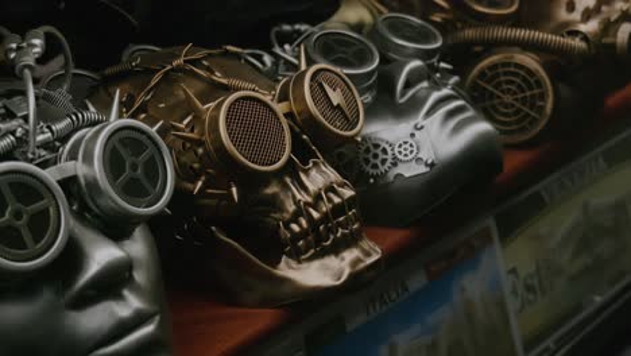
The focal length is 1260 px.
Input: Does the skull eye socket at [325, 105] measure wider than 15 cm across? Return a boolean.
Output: false
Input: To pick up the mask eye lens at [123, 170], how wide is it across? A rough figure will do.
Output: 7 cm
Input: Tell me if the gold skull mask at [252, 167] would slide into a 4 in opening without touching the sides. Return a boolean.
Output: false
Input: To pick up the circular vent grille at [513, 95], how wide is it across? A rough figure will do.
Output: 8 cm
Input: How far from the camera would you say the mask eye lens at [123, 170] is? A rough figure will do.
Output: 78 cm
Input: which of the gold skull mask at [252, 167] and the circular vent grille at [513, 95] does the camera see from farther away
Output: the circular vent grille
